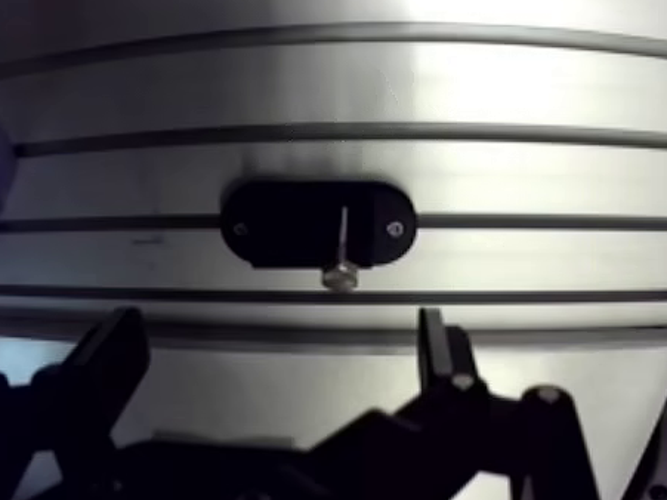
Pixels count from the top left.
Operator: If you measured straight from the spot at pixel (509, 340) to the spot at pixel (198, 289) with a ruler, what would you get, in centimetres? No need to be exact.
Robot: Estimated: 19 centimetres.
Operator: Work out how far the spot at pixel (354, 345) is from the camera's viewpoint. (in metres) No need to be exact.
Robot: About 0.34 metres.
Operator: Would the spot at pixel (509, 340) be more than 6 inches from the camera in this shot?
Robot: yes
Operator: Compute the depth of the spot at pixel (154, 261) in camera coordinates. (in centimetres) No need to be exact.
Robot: Looks like 33 centimetres.
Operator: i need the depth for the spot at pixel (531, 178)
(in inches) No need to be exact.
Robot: Maybe 11 inches.
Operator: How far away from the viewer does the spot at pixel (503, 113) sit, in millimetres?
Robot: It's roughly 264 millimetres from the lens.
